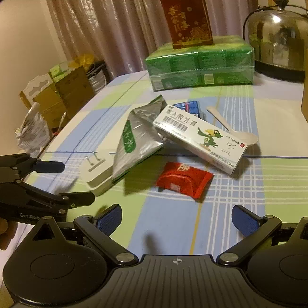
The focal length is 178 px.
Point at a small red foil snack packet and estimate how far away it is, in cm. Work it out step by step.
Pixel: (184, 181)
Opposite edges: (162, 172), (207, 187)
Size in pixels = sqrt((207 - 162)^2 + (187 - 172)^2) = 47 px
Real size: about 5.9 cm
Depth = focal length * real size / size in pixels = 178 * 5.9 / 47 = 22.3 cm
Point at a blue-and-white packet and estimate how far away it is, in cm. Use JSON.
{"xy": [189, 106], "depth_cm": 29.3}
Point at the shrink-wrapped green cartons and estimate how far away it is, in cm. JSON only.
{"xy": [201, 63], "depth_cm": 36.2}
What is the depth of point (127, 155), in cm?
22.5
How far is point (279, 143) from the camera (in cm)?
23.5
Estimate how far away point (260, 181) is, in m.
0.202
